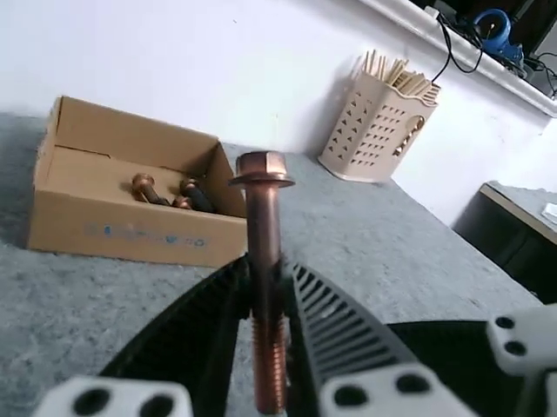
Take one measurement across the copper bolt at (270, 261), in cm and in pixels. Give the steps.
True size ≈ 7.0 cm
Edges: (258, 151), (285, 382)
Size in pixels = √((285 − 258)² + (382 − 151)²) = 233 px
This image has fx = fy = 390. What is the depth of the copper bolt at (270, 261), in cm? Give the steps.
Depth = focal length × true size / size in pixels = 390 × 7.0 / 233 = 11.7 cm
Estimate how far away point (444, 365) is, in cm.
13.1
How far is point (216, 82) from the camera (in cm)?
49.7
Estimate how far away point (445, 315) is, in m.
0.418
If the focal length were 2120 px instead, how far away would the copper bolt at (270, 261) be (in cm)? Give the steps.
Depth = focal length × true size / size in pixels = 2120 × 7.0 / 233 = 63.7 cm
